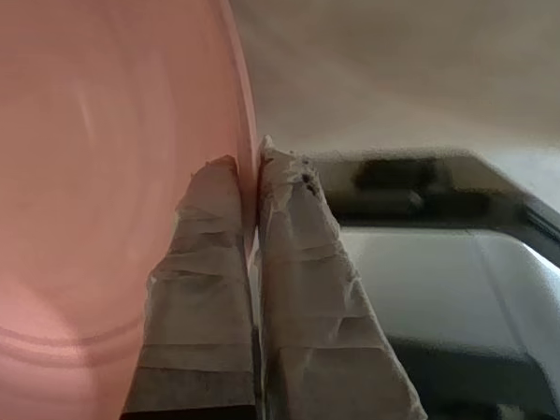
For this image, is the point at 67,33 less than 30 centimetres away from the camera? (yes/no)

Yes

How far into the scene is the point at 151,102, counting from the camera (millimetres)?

172 millimetres

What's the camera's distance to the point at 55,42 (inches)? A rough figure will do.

7 inches

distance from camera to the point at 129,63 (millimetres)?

171 millimetres

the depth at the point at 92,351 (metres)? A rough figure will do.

0.19 metres

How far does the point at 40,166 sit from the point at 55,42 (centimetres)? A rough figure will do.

4 centimetres

